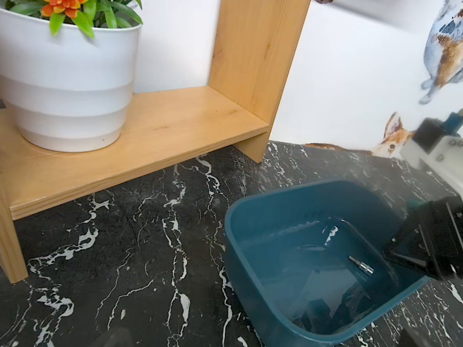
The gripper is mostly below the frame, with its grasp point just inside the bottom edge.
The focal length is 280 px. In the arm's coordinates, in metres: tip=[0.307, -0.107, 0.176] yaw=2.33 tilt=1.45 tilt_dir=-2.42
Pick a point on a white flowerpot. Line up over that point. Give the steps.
White flowerpot: pixel (63, 79)
Spot straight below the gripper: below the picture
Offset right in the picture ≈ -0.163 m
Offset up in the picture ≈ 0.178 m
Picture right, in the arm's axes = (cos(yaw), sin(yaw)) = (cos(2.33), sin(2.33)) = (-0.688, 0.725)
Picture up, in the arm's axes = (-sin(yaw), cos(yaw)) = (-0.725, -0.688)
Move = offset right * picture right + offset up * picture up = -0.163 * (-0.688, 0.725) + 0.178 * (-0.725, -0.688) = (-0.017, -0.241) m
Target = tip + move = (0.307, -0.107) + (-0.017, -0.241) = (0.290, -0.348) m
Distance to move = sqrt((-0.017)^2 + (-0.241)^2) = 0.242 m
Lined up to begin with (within 0.02 m)? 0.242 >= 0.02, so no
